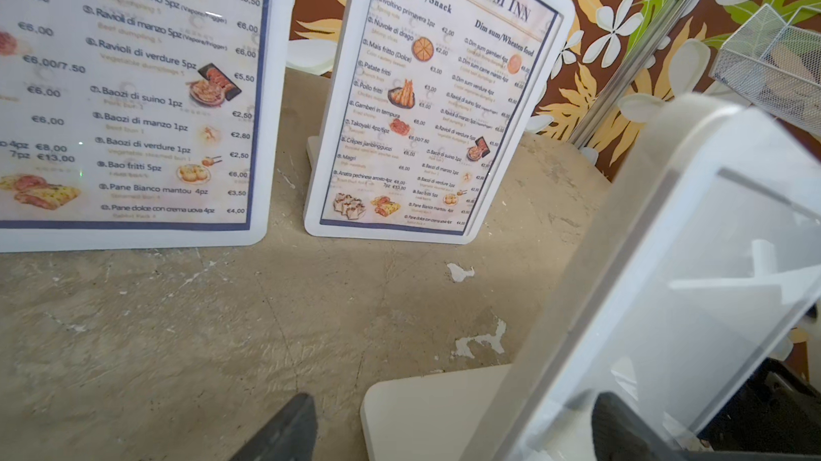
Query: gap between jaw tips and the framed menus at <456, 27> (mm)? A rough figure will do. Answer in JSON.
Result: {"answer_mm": 226}
